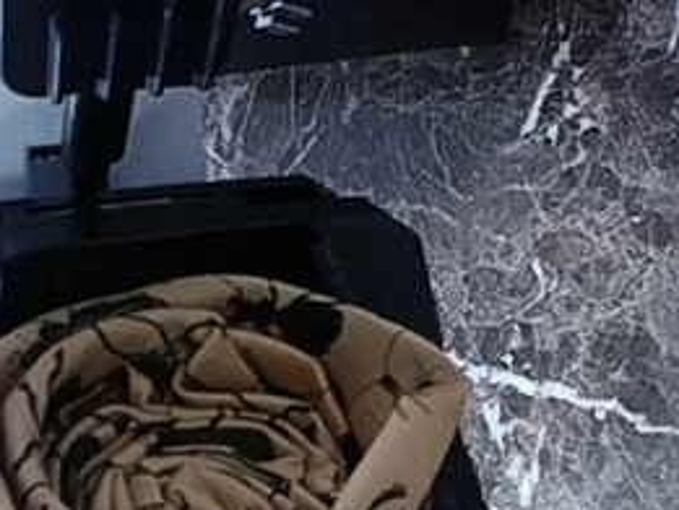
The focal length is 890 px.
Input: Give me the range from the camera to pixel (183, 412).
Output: Approximately 101 millimeters.
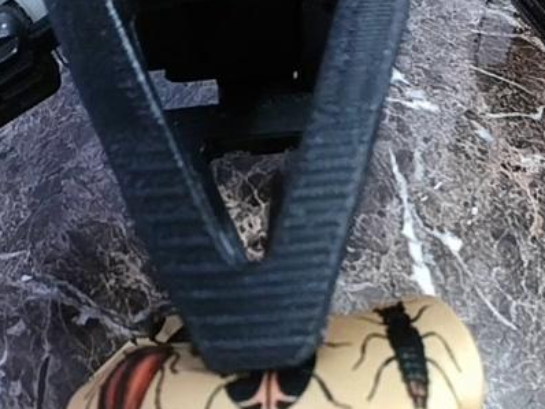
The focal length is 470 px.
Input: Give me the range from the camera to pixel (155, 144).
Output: Approximately 60 millimeters.
